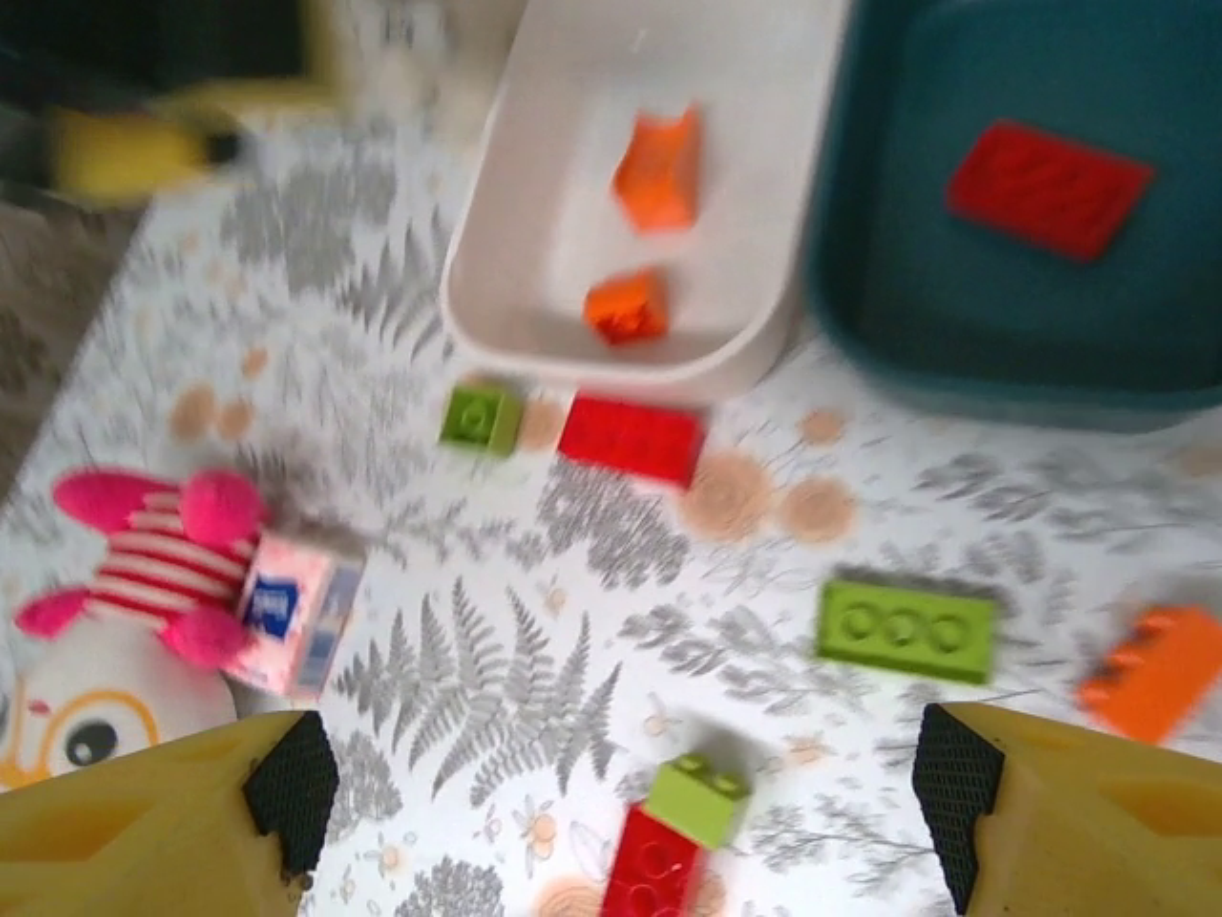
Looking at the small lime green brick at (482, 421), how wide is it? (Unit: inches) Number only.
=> 1.5
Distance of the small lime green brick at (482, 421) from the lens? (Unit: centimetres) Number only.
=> 37.5
